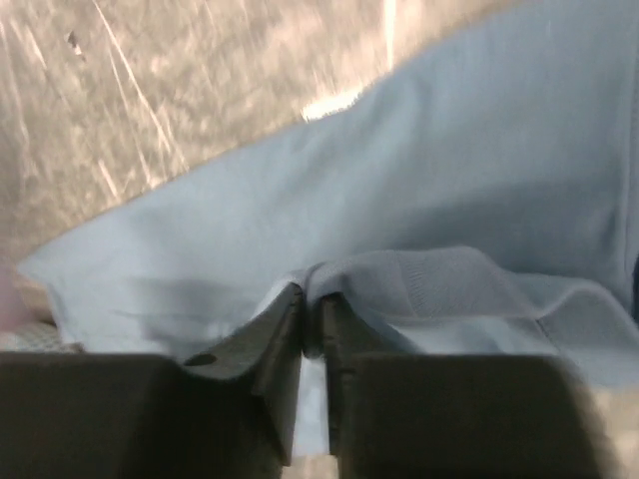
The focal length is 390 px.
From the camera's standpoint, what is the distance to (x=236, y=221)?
25.5cm

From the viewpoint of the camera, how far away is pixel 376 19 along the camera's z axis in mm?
156

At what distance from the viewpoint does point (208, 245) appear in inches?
11.24

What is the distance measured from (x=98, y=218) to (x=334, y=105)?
290 millimetres

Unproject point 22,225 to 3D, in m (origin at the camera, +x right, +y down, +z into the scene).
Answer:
(-0.391, -0.016, 0.497)

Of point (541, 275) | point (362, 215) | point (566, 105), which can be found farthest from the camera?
point (362, 215)

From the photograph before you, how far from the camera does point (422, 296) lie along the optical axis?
153 mm

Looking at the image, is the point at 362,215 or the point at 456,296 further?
the point at 362,215

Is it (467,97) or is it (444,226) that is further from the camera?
(444,226)

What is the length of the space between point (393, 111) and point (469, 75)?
0.109ft

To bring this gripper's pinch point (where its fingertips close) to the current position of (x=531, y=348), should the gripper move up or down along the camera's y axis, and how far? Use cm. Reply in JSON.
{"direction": "down", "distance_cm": 2.7}

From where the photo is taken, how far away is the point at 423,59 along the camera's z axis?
0.15 meters

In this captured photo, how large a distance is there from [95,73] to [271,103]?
0.529 feet

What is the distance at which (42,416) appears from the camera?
0.101 ft

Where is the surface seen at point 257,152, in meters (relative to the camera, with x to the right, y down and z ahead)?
(-0.040, -0.048, 0.220)

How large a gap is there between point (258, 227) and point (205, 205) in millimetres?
48

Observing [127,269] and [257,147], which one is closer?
[257,147]

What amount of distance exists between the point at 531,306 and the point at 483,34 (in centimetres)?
10.1

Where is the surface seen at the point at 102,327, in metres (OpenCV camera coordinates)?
(-0.283, 0.113, 0.488)

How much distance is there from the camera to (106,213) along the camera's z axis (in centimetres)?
35.3

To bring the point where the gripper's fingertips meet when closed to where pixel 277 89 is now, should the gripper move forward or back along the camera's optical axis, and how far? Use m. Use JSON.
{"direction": "forward", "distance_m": 0.046}

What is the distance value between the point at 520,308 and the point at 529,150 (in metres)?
0.06

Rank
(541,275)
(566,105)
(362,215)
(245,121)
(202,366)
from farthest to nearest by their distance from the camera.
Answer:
1. (245,121)
2. (362,215)
3. (541,275)
4. (566,105)
5. (202,366)

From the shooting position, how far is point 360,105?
0.17 m

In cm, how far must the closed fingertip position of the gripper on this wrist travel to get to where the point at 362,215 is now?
5.8

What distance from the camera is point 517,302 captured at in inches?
5.90

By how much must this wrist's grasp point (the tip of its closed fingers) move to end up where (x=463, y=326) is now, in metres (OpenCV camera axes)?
(0.062, 0.019, 0.013)
